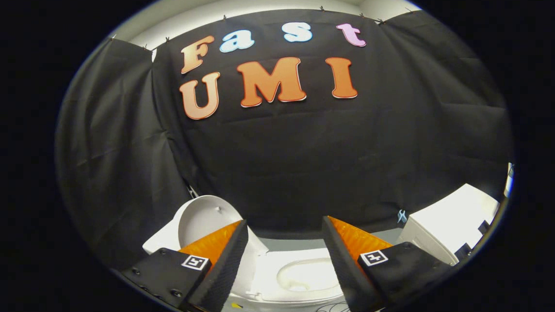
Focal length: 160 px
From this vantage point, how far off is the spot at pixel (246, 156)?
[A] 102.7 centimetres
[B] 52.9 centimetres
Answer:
[A]
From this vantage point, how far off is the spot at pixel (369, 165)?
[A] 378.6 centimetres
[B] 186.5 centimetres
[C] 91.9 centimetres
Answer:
[C]
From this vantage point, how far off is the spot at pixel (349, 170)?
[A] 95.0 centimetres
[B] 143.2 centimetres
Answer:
[A]
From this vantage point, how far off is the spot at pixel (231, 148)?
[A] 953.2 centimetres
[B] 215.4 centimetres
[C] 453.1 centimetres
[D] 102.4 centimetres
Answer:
[D]
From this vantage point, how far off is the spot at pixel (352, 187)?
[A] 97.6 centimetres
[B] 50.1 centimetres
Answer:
[A]
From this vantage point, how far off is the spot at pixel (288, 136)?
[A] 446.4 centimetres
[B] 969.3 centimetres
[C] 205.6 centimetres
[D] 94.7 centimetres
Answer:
[D]
